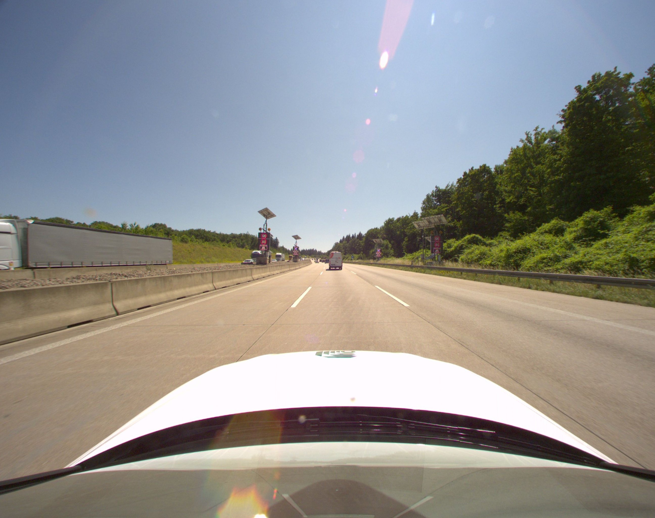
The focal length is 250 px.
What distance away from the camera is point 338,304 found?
828 cm

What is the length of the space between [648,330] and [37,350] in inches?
457

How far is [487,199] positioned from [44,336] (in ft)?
214

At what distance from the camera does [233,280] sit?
15.7m

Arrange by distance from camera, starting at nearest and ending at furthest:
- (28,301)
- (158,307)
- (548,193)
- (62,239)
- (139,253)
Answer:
1. (28,301)
2. (158,307)
3. (62,239)
4. (139,253)
5. (548,193)

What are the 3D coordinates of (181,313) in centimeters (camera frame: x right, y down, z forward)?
(-460, 167, 748)

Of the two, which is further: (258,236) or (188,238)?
(188,238)

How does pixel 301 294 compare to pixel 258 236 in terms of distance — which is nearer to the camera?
pixel 301 294

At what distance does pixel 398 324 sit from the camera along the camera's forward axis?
18.4 ft

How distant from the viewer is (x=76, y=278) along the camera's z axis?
833 cm

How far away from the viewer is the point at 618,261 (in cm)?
1153

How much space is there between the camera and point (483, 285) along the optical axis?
12954mm

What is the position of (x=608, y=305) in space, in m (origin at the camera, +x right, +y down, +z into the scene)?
(8.33, 1.42, 7.38)

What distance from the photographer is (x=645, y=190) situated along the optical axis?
67.3 feet

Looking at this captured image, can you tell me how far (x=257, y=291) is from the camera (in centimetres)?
1253

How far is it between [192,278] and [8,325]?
6.44 meters

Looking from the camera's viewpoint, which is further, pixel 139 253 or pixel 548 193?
pixel 548 193

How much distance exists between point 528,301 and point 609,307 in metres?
1.81

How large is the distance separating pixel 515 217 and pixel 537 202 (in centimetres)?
301

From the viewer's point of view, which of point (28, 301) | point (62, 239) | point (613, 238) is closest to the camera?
point (28, 301)

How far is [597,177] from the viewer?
22395 mm

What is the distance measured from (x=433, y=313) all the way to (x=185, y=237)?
7247cm

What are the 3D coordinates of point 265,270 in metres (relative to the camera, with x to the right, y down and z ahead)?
(-6.36, 1.26, 23.56)
